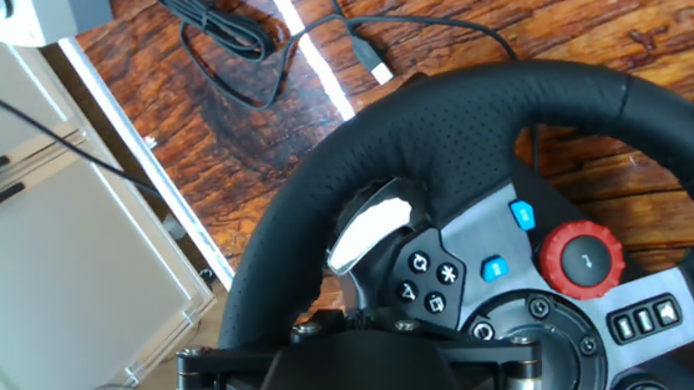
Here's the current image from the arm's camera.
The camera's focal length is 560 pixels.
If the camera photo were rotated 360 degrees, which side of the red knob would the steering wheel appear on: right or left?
left

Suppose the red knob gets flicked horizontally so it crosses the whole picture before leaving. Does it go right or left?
left

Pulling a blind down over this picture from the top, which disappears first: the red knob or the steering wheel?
the steering wheel

